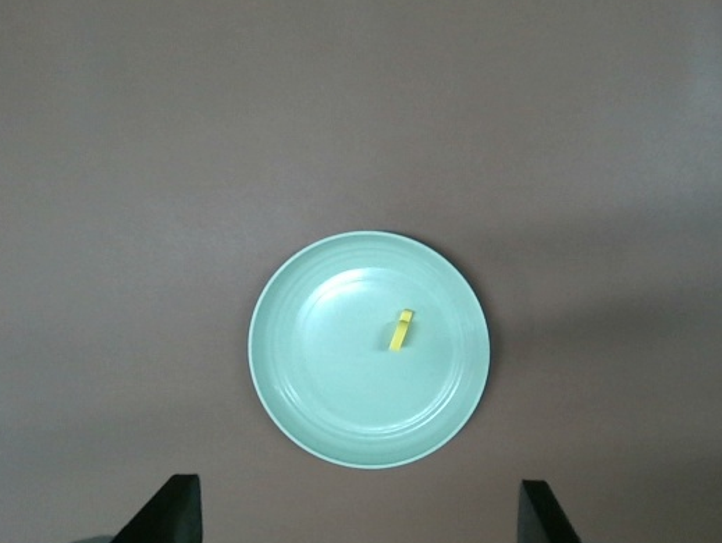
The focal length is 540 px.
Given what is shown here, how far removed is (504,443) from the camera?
0.458 metres

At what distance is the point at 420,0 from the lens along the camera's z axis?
1.460ft

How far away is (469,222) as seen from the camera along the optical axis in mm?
450

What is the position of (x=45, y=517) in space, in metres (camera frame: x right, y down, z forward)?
(-0.298, 0.232, 0.512)

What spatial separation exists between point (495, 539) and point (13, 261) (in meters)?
0.499

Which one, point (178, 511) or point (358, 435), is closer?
point (178, 511)

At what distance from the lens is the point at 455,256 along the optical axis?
17.83 inches

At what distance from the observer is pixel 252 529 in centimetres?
49.0

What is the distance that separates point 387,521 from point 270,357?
0.183 meters

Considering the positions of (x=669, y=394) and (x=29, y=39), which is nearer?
(x=669, y=394)

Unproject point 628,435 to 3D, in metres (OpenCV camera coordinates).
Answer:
(0.231, 0.141, 0.444)

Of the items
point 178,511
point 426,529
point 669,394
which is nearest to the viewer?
point 178,511

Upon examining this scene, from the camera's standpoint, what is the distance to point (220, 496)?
49.1cm

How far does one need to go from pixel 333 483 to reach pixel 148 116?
35.8 cm

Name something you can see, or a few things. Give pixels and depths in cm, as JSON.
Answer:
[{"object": "green plate", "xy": [323, 380], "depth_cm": 46.7}, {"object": "thin yellow letter", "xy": [402, 329], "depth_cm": 44.6}]

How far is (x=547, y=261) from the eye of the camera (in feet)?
1.458

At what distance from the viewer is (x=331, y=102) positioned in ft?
1.501

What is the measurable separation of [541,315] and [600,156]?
13.9 cm
